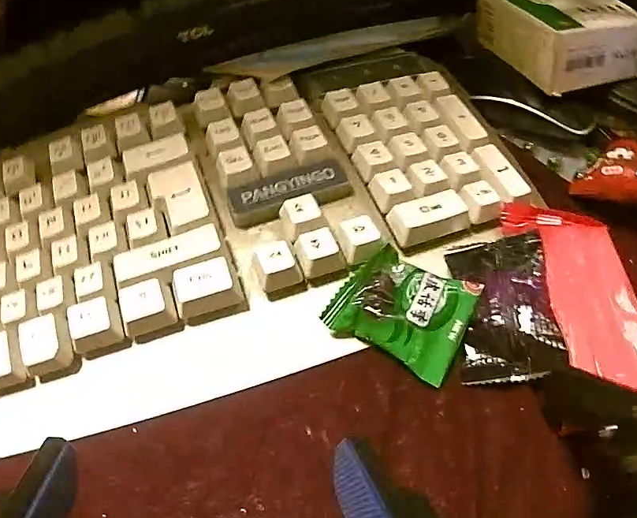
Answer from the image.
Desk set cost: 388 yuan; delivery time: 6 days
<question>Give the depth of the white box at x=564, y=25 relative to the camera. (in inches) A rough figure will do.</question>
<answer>Around 9 in</answer>
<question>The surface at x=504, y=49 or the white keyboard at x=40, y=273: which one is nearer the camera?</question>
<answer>The white keyboard at x=40, y=273</answer>
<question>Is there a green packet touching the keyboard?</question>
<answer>Yes, there is.</answer>
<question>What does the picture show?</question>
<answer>An off-white keyboard sits on a dark reddish desk below a black TCL screen, with green, dark and red packets at its right and a white and green box behind.</answer>
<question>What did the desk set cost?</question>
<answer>The desk set cost 388 yuan.</answer>
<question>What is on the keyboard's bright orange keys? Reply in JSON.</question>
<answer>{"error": "The keyboard has no bright orange keys; its keys are off-white with dark markings."}</answer>
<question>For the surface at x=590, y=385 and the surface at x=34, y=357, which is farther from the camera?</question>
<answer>The surface at x=34, y=357</answer>
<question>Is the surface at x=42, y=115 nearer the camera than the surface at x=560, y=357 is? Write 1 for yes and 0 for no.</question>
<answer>0</answer>
